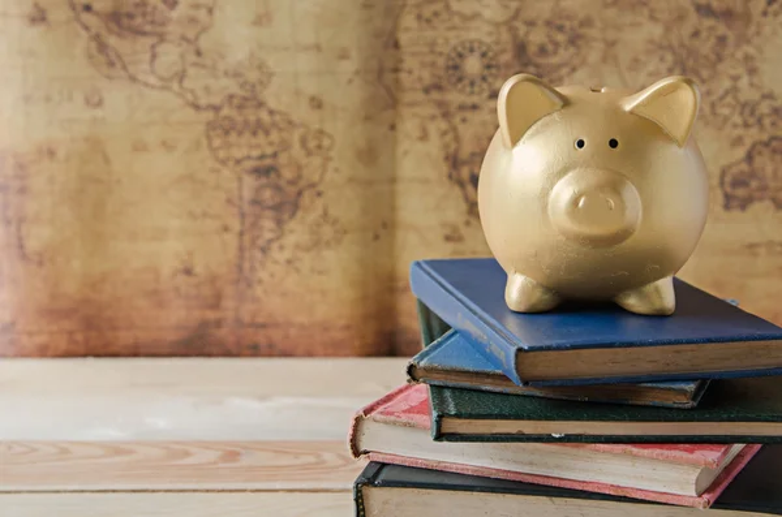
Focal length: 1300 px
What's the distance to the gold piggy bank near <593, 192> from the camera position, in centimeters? about 63.3 cm
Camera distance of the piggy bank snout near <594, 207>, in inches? about 24.9 in
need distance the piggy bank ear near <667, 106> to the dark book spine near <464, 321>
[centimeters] about 15.3 cm
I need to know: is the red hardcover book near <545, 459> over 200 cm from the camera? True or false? false
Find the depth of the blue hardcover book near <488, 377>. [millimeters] about 637 mm
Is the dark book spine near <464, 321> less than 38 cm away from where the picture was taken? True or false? false
